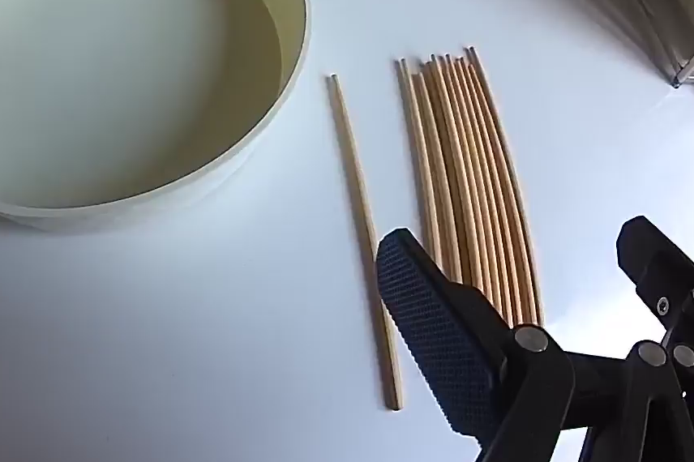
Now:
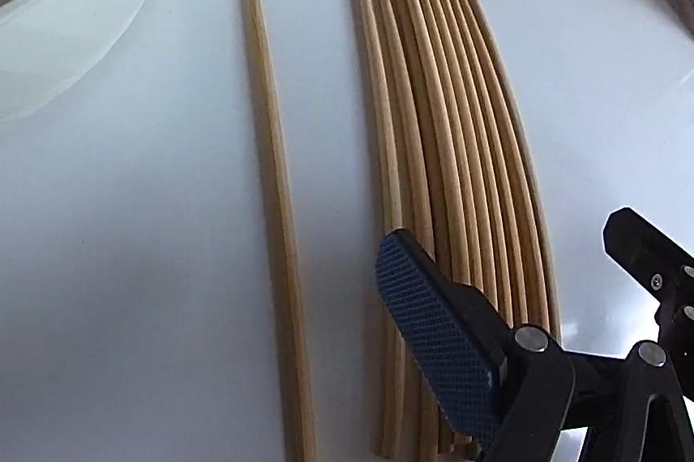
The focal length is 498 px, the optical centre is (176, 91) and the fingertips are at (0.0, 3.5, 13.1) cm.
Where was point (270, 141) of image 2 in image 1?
[361, 209]
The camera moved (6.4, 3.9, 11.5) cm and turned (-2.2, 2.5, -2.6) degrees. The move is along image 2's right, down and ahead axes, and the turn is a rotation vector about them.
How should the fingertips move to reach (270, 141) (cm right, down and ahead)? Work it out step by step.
In image 1: (361, 209)
Lens distortion: too large to triangulate
Depth ~ 18.0 cm
Right of the camera = (x - centre x) * depth / focal length = (270 - 176) * 18.0 / 498 = 3.4 cm
Down from the camera = (y - centre y) * depth / focal length = (141 - 91) * 18.0 / 498 = 1.8 cm
From the fingertips = (right, down, depth) - fingertips = (3.4, 1.8, 18.0) - (0.0, 3.5, 13.1) = (3.4, -1.7, 4.9) cm
Between the fingers? no
